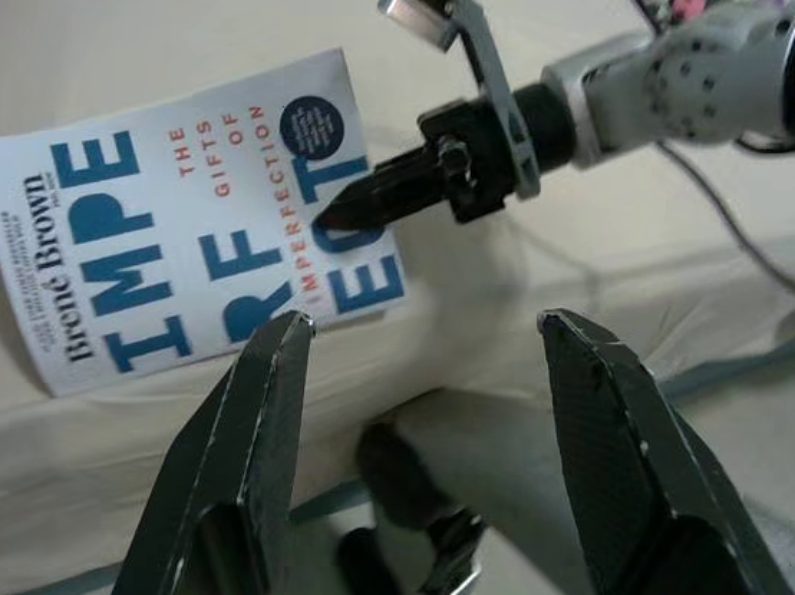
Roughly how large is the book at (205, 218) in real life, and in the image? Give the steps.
Physical size ≈ 17.5 cm
Endpoints: (1, 272), (347, 182)
Size in the image = √((347 − 1)² + (272 − 182)²) = 358 px
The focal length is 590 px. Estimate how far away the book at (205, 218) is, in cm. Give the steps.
Depth = focal length × physical size ÷ size in the image = 590 × 17.5 ÷ 358 = 28.8 cm
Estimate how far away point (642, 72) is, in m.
0.28
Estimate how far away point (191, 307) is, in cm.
29.5
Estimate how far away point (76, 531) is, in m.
0.31
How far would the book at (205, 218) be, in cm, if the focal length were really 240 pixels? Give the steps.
Depth = focal length × physical size ÷ size in the image = 240 × 17.5 ÷ 358 = 11.7 cm
